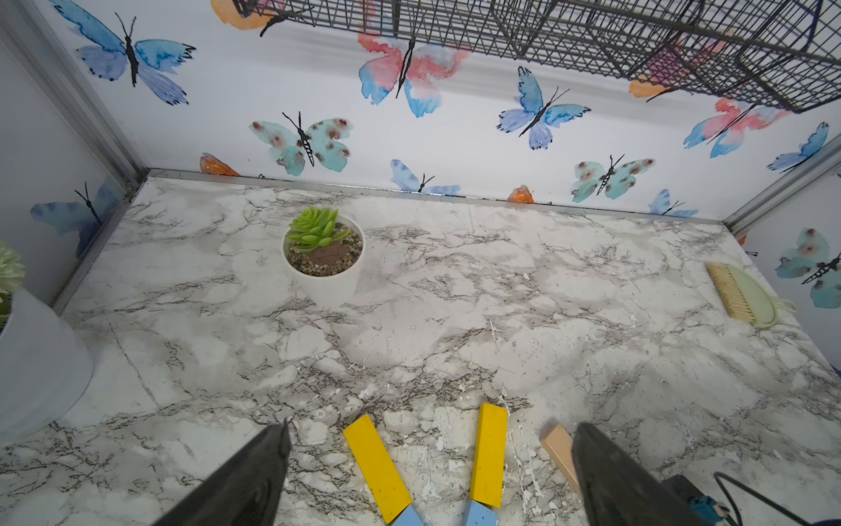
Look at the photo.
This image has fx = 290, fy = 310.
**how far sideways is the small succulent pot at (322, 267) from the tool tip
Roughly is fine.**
Left by 11 centimeters

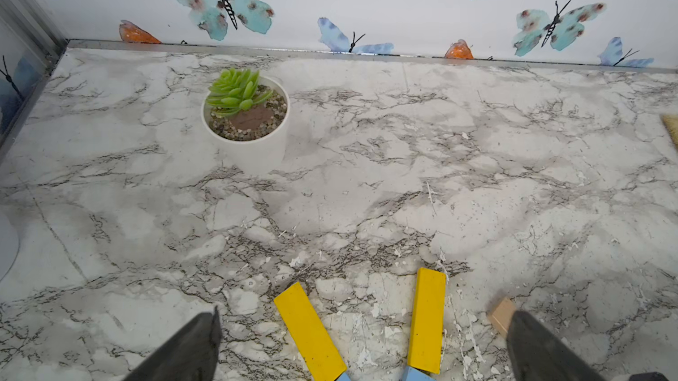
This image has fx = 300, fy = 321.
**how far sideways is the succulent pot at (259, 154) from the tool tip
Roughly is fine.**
Left by 11 centimeters

